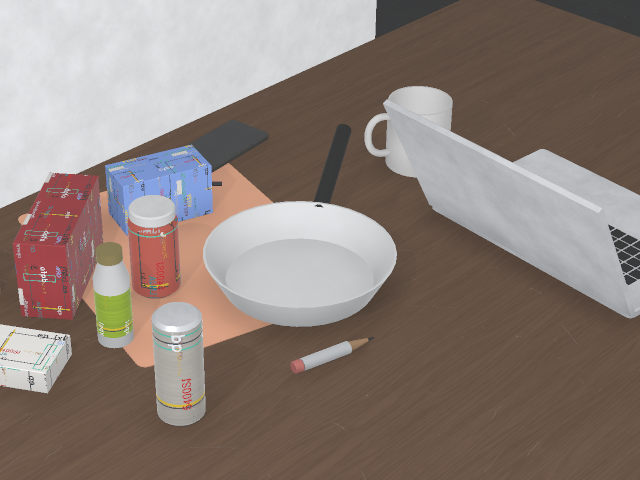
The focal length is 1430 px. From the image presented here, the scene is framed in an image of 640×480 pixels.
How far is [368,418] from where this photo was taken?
61.86 inches

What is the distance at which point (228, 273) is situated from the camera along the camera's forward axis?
1797mm

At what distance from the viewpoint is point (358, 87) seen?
2248mm

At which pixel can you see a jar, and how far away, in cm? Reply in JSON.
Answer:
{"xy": [154, 246], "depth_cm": 170.7}

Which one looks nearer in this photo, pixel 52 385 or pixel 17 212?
pixel 52 385

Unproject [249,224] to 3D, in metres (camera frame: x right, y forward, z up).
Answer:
(-0.091, 1.846, 0.020)

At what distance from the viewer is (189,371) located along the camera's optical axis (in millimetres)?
1515

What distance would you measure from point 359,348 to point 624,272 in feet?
1.208

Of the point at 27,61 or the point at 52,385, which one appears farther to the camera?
the point at 27,61

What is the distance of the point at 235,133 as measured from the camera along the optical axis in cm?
209.6

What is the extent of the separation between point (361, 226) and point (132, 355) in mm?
359

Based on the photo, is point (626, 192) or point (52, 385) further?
point (626, 192)

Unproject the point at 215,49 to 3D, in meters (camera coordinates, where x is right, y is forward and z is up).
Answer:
(-0.186, 2.547, 0.340)

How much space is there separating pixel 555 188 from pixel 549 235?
12.1 cm

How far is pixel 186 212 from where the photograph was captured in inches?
74.91

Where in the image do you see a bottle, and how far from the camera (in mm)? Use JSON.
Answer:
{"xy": [112, 297], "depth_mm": 1631}

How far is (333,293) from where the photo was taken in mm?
1763

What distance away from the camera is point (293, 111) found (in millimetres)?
2177

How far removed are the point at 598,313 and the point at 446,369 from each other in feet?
0.739
